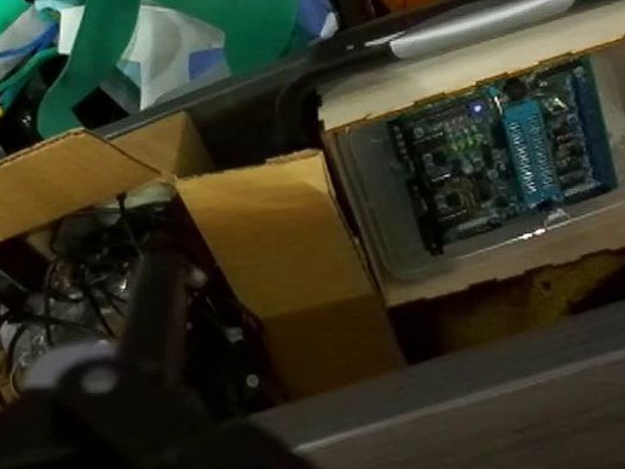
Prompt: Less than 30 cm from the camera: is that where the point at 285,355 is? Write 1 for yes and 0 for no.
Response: 0

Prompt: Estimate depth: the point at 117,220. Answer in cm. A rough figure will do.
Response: 60 cm.

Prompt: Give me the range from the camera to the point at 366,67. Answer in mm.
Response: 551 mm.

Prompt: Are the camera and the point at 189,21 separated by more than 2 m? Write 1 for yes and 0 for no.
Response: 0

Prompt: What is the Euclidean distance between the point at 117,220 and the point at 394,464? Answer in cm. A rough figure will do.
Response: 34 cm.

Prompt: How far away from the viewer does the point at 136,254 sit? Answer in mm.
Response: 604 mm.

